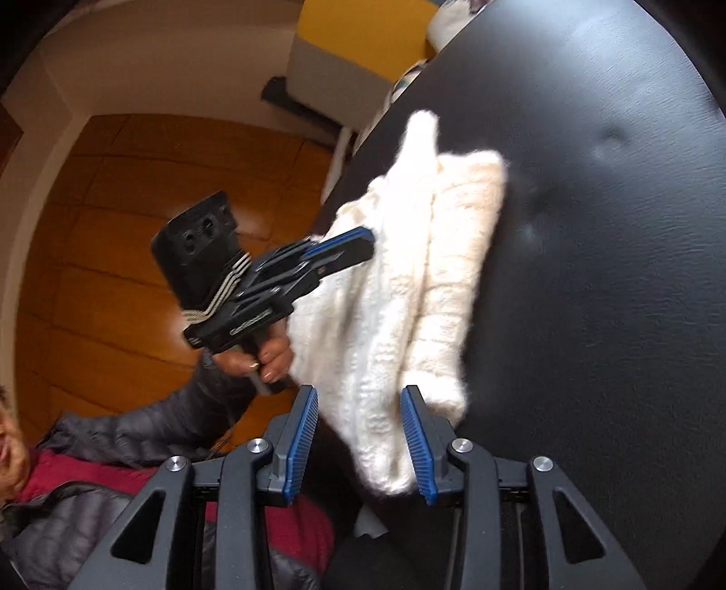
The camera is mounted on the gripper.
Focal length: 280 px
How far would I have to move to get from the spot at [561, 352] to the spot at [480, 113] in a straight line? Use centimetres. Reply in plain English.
Measured in 3D, the distance from the spot at [561, 352] to the spot at [480, 113] is 16.6 centimeters.
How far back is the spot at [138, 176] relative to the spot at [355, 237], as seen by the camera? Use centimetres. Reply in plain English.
The extra depth of the spot at [138, 176] over the spot at [355, 237] is 77.6 centimeters.
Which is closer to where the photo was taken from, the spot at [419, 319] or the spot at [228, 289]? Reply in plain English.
Of the spot at [419, 319] and the spot at [228, 289], the one in front from the camera's view is the spot at [419, 319].
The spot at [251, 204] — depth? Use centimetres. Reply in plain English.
Relative to the camera, the spot at [251, 204] sits at a depth of 117.4 centimeters.
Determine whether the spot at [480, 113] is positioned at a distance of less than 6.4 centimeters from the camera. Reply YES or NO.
NO
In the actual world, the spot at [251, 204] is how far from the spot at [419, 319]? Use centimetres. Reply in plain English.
The vector from the spot at [251, 204] to the spot at [419, 319] has a length of 129.2 centimeters.
